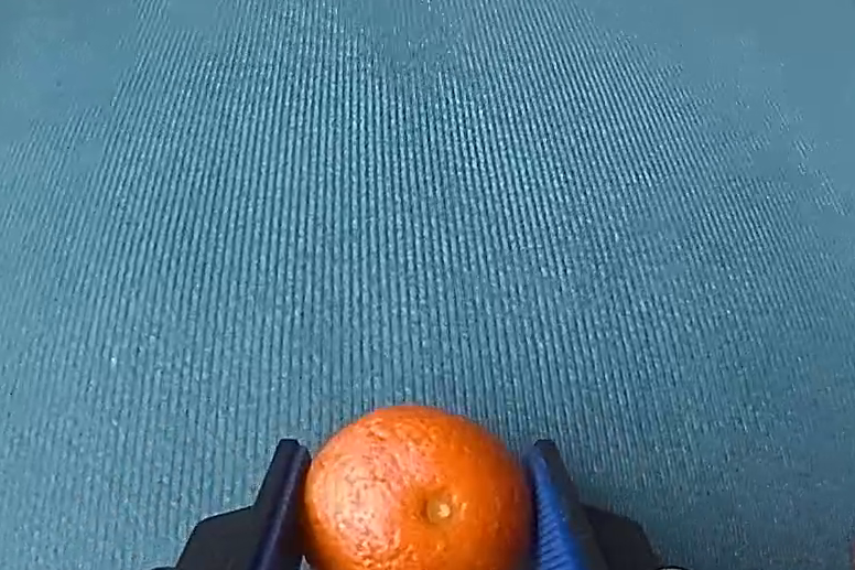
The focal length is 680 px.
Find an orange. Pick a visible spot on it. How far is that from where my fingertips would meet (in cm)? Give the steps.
Where the fingertips would meet: at (410, 468), depth ≈ 13.1 cm
Orange: at (415, 501), depth ≈ 9.9 cm
Forward = object depth - fingertip depth = 9.9 - 13.1 = -3.2 cm
Right of the fingertips ≈ 0.1 cm
Down from the fingertips ≈ -0.3 cm
Total distance = √(forward² + right² + down²) = √((-3.2)² + 0.1² + (-0.3)²) = 3.2 cm
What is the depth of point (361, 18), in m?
0.231
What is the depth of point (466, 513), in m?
0.100
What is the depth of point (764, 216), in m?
0.188
